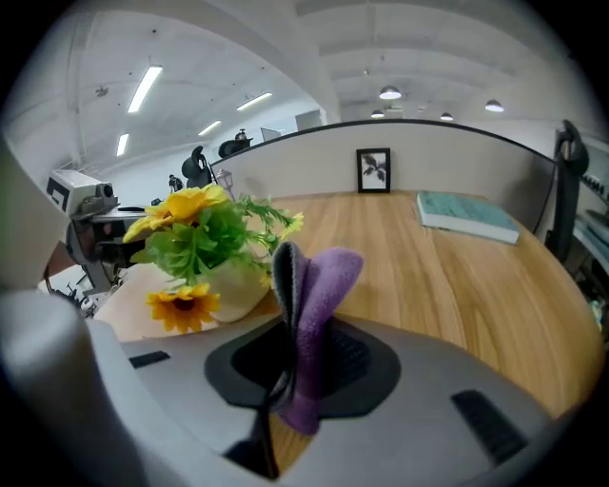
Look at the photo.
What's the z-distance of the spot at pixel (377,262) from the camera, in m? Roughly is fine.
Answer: 0.20 m
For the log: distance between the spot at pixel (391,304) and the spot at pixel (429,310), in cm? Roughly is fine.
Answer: 5 cm
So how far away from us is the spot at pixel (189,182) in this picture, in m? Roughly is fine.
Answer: 0.86 m
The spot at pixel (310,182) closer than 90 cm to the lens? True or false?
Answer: True
